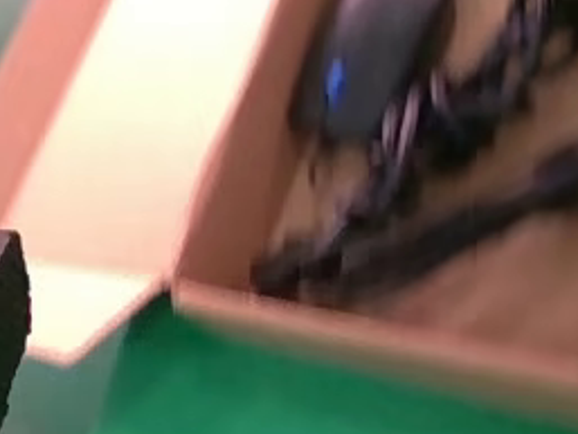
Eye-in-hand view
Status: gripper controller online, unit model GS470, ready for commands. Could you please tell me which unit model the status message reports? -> GS470
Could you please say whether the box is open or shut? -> It is open
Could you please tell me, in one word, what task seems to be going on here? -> Packing
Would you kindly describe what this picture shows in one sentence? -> A blurry close-up shows a cardboard box on a green surface, holding a dark device with a small blue spot and some dark, cable-like items.
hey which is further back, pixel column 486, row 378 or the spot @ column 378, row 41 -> The spot @ column 378, row 41.
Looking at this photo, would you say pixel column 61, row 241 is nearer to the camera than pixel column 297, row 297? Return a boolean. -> False
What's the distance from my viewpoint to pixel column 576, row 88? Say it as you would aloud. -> Forty-three centimetres.
